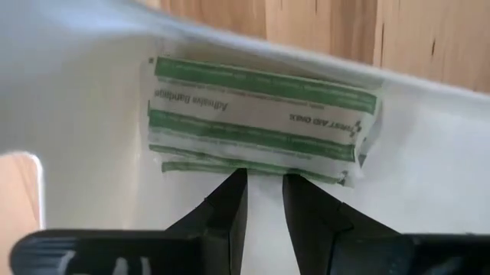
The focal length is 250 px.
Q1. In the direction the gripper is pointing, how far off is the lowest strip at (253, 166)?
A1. Something like 0.9 cm.

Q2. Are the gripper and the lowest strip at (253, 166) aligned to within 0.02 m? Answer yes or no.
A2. Yes

